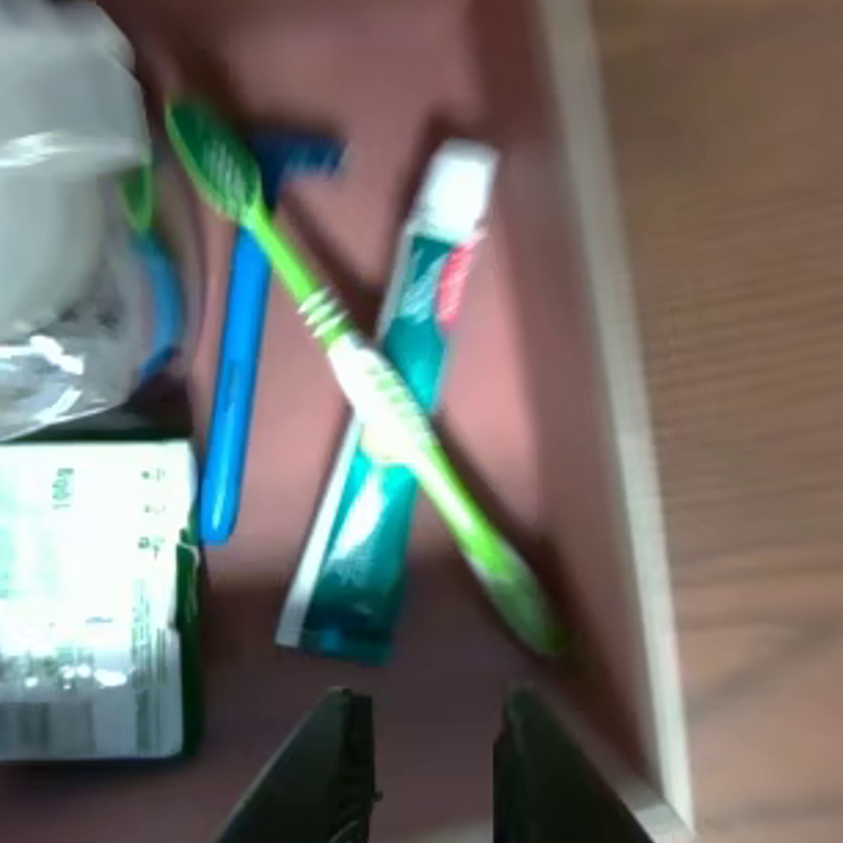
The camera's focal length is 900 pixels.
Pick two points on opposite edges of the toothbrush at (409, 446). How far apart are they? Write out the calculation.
True size: about 18.0 cm
Endpoints: (177, 102), (550, 655)
Apparent size = sqrt((550 - 177)^2 + (655 - 102)^2) = 667 px
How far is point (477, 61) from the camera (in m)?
0.247
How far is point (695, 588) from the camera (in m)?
0.272
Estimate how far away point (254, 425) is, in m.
0.254
